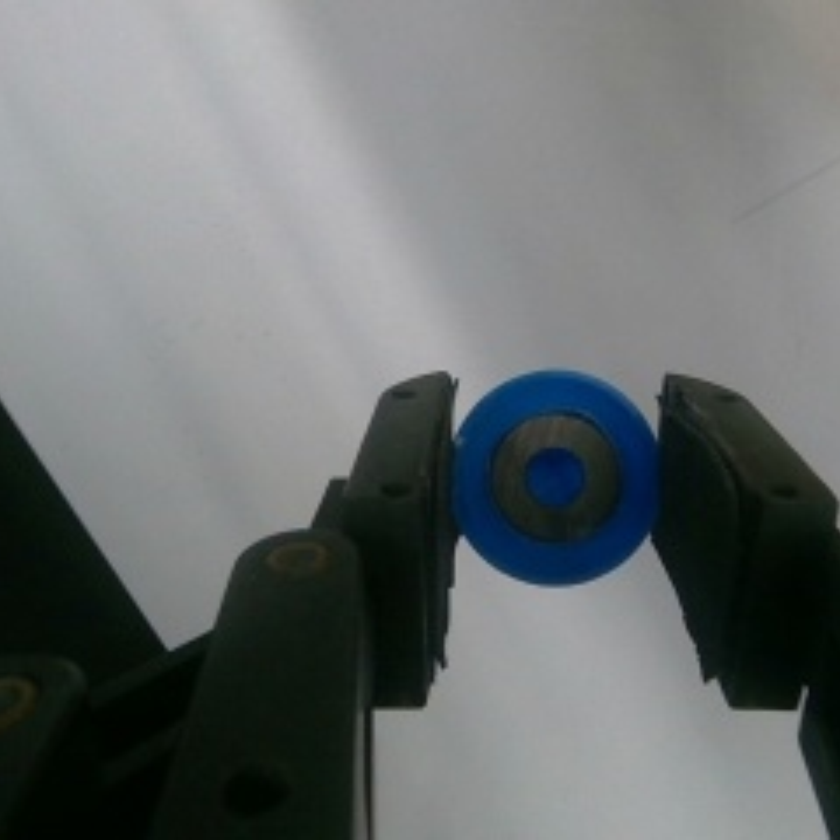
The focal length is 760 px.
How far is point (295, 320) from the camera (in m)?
0.219
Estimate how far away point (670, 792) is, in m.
0.246
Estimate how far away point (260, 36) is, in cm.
20.8
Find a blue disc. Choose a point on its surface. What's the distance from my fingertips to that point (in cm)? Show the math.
Where the fingertips would meet: pixel (555, 478), depth ≈ 11.2 cm
Blue disc: pixel (561, 558), depth ≈ 8.8 cm
Forward = object depth - fingertip depth = 8.8 - 11.2 = -2.4 cm
Right of the fingertips ≈ -0.1 cm
Down from the fingertips ≈ 0.8 cm
Straight-line distance = √(forward² + right² + down²) = √((-2.4)² + (-0.1)² + 0.8²) = 2.5 cm
